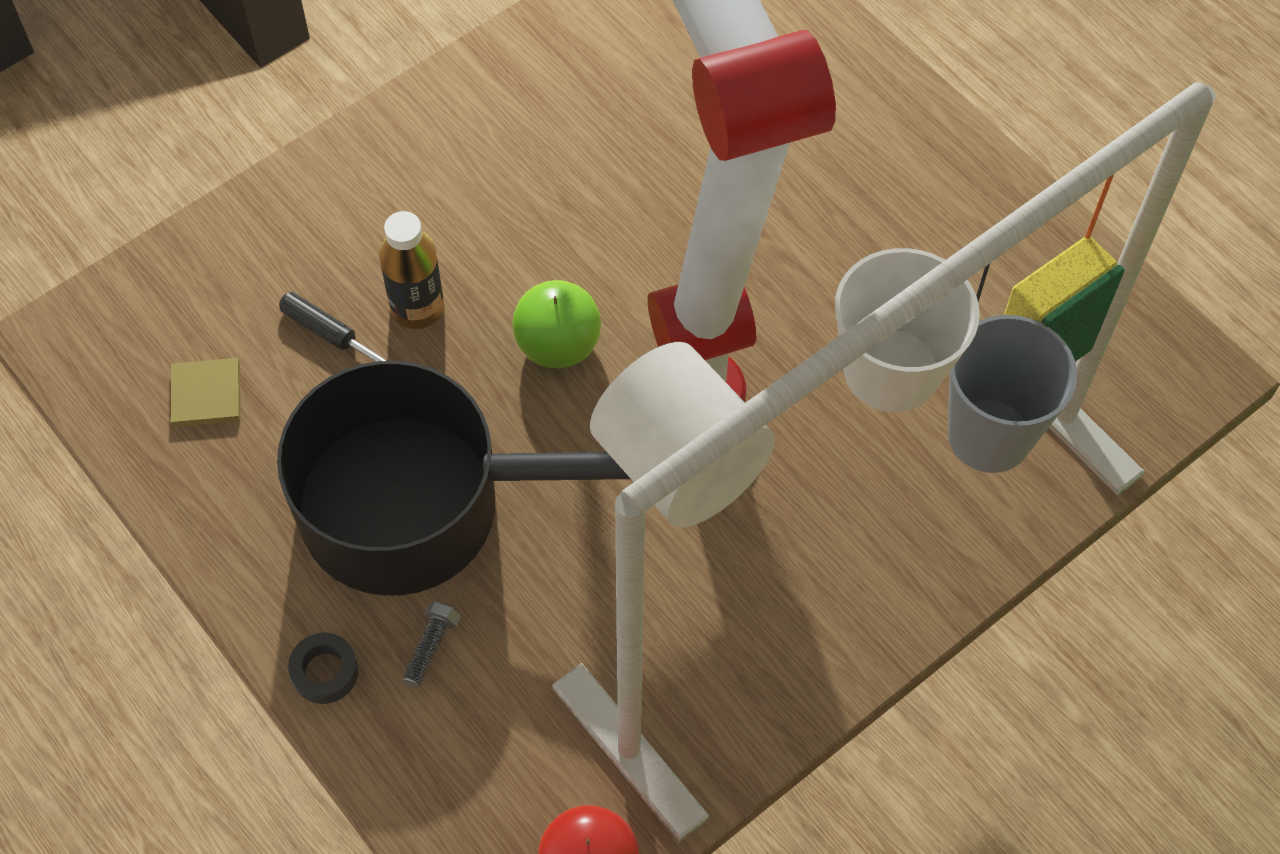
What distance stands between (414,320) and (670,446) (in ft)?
1.912

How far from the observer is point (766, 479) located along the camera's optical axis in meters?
1.637

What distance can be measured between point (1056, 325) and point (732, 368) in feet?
1.293

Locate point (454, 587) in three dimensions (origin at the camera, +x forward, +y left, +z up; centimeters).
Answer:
(158.9, 15.2, -13.2)

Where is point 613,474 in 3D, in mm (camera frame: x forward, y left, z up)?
(1519, 21, -37)

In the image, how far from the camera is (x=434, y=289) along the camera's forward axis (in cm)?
166.6

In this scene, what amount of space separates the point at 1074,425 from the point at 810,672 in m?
0.320

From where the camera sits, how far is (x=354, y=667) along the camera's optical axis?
60.45 inches

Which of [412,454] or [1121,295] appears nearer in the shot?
[1121,295]

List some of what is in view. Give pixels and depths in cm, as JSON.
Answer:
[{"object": "pot", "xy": [402, 476], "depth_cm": 163.1}, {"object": "screwdriver", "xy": [322, 324], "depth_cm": 168.1}]

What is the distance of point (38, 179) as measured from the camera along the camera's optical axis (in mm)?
2917

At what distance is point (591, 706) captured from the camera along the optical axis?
1529 mm

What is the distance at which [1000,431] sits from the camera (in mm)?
1279

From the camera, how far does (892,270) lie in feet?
4.071

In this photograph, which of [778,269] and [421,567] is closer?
[421,567]

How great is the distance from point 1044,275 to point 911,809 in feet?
4.274

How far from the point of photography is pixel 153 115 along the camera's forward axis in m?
2.974

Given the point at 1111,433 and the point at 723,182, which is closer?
the point at 723,182
